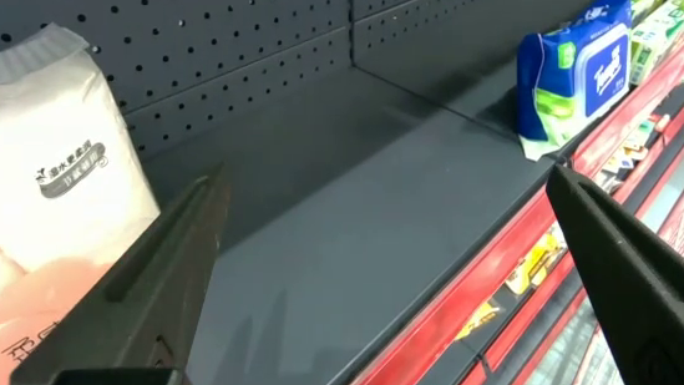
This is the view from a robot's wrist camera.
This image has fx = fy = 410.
Operator: What's the distance from my viewpoint to the spot at pixel (x=332, y=206)? [cm]
Robot: 37.6
Operator: i need the depth for the spot at pixel (x=624, y=64)
[cm]
Robot: 40.7
Operator: Along the viewing direction, how far away is the spot at pixel (x=649, y=33)? [cm]
Robot: 48.2
